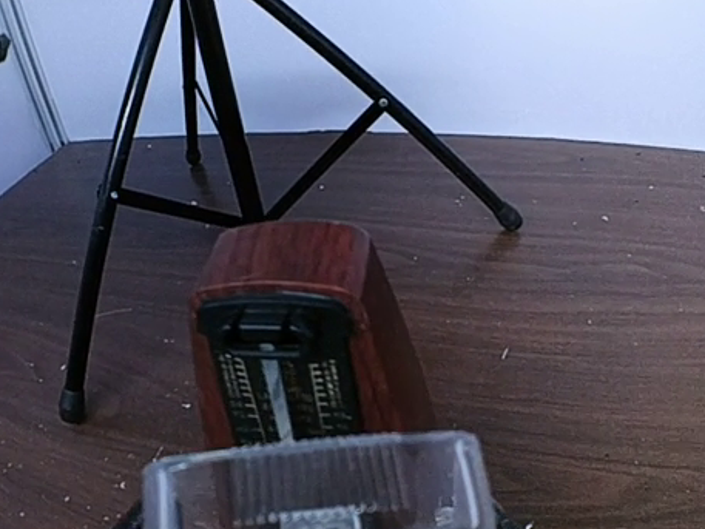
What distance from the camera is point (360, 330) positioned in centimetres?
10.6

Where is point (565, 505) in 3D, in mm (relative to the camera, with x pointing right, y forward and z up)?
(116, 246, -128)

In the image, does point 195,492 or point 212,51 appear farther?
point 212,51

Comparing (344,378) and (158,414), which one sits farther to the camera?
(158,414)

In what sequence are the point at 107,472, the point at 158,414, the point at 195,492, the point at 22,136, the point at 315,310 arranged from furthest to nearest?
1. the point at 22,136
2. the point at 158,414
3. the point at 107,472
4. the point at 315,310
5. the point at 195,492

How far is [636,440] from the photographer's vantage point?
268 millimetres

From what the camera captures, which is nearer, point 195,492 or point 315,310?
point 195,492

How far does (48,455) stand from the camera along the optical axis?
0.30 meters

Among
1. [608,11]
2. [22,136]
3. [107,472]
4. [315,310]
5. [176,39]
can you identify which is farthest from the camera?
[22,136]

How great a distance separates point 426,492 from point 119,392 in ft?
1.08

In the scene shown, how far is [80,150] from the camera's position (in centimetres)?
72.3

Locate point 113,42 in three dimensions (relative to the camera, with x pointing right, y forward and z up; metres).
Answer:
(-0.340, 0.651, 0.320)

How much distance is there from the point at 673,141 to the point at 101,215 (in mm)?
590

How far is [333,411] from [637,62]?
553mm

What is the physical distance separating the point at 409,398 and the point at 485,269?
290 mm

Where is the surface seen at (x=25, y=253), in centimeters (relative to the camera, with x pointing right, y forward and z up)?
(-36.3, 50.5, 1.0)

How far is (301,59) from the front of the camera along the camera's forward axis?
0.60 m

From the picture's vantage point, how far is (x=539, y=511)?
9.69 inches

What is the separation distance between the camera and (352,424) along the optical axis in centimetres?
11.8

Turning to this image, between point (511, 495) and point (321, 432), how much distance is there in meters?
0.19

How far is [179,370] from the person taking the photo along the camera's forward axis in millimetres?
352

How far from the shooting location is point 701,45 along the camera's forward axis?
453mm

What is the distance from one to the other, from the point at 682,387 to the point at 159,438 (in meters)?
0.34
